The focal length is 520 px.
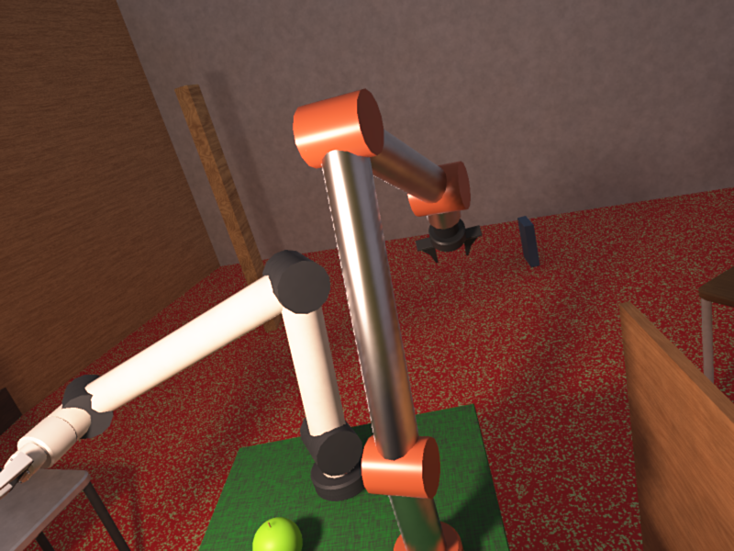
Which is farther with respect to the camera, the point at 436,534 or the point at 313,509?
the point at 313,509

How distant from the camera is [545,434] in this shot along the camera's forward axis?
1853mm

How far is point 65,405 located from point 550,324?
215.3 cm

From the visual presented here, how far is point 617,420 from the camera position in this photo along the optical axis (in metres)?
1.83

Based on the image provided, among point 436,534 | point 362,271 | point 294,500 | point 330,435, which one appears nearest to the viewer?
point 362,271

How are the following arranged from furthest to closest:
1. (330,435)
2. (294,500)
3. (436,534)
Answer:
1. (294,500)
2. (330,435)
3. (436,534)

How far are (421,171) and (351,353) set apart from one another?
7.018 feet

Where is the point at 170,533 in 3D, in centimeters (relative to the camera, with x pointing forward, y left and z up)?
(189.5, 72.0, -94.2)

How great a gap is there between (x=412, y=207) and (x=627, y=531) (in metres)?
1.21

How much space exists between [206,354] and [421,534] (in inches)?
17.23

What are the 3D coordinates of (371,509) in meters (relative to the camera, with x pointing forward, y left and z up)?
(0.869, -0.007, -0.392)

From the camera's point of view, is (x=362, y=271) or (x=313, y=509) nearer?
(x=362, y=271)

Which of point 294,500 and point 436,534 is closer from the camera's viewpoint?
point 436,534

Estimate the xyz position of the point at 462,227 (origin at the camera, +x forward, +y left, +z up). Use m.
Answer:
(0.914, -0.169, 0.085)

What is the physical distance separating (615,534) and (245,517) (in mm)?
1078

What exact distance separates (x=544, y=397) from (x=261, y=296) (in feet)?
5.16

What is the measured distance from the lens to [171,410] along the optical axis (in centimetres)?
272.5

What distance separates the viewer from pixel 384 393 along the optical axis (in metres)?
0.64

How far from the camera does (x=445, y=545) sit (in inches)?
28.42

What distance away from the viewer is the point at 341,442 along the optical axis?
876mm

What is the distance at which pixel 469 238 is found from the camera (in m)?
0.94

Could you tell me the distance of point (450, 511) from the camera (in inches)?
32.41

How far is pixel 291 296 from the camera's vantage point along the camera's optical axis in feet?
2.55
